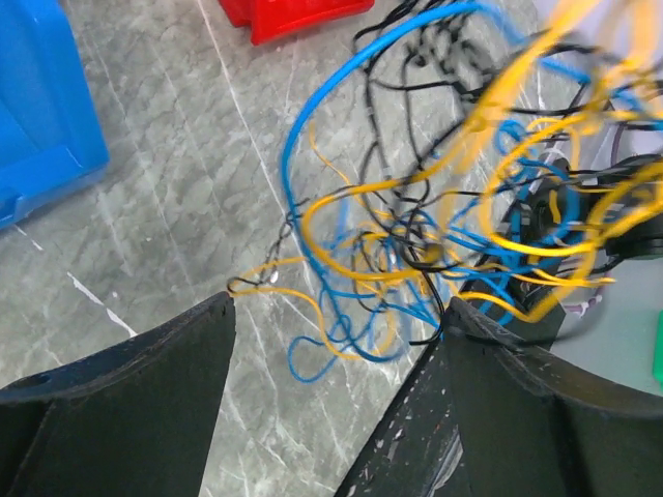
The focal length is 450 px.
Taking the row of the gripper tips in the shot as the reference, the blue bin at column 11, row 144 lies above it.
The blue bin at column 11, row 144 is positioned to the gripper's left.
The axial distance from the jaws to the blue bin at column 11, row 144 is 10.4 cm.
